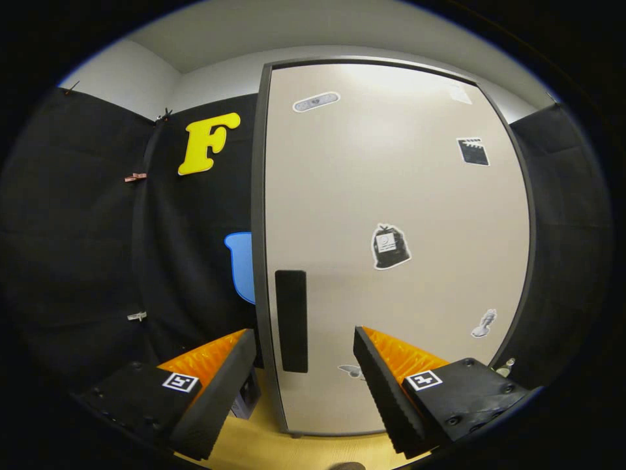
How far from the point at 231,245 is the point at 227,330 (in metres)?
0.385

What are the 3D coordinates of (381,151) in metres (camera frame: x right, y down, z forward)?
(0.076, -0.106, 0.212)

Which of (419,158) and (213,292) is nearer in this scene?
(419,158)

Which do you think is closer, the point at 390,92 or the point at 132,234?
the point at 390,92

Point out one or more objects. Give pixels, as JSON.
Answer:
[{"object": "black vertical handle", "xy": [292, 320]}, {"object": "light wooden floor", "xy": [267, 444]}]

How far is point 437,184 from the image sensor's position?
0.654 feet

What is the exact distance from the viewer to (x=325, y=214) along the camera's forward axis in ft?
0.735

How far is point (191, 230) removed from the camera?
2.345ft

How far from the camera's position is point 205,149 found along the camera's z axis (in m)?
0.718

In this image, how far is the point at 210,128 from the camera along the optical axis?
2.358 ft

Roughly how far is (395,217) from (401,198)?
2.3cm

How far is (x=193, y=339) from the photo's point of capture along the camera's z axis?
701 mm

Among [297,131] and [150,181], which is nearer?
[297,131]

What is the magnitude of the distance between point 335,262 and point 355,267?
22mm

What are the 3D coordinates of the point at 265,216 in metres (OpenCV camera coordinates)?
(-0.055, -0.025, 0.239)

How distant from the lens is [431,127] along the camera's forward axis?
0.198 m

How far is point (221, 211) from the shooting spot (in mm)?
713

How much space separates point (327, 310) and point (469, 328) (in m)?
0.187
